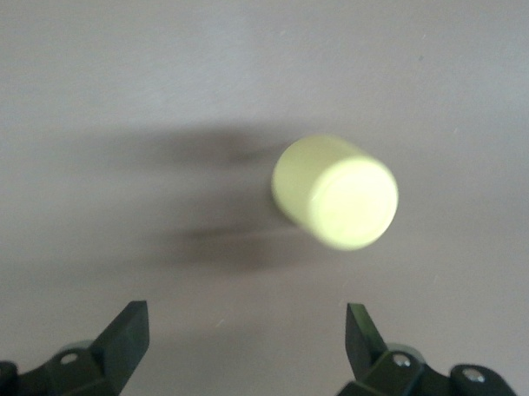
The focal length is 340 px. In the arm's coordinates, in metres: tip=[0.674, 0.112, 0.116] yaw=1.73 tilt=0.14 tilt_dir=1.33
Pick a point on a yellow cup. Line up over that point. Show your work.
Yellow cup: pixel (333, 189)
Spot straight below the gripper: (239, 237)
Error right in the image ≈ 0.053 m
Error up in the image ≈ 0.052 m
Image right, in the arm's axes = (cos(yaw), sin(yaw)) = (cos(1.73), sin(1.73)) = (-0.159, 0.987)
Image up, in the arm's axes = (-sin(yaw), cos(yaw)) = (-0.987, -0.159)
Move = error right · image right + error up · image up = 0.053 · (-0.159, 0.987) + 0.052 · (-0.987, -0.159) = (-0.060, 0.044) m
Goal = tip + move = (0.674, 0.112) + (-0.060, 0.044) = (0.614, 0.156) m
Distance to move = √((-0.060)² + 0.044²) = 0.074 m
Lined up before moving (within 0.02 m)? 0.074 ≥ 0.02, so no
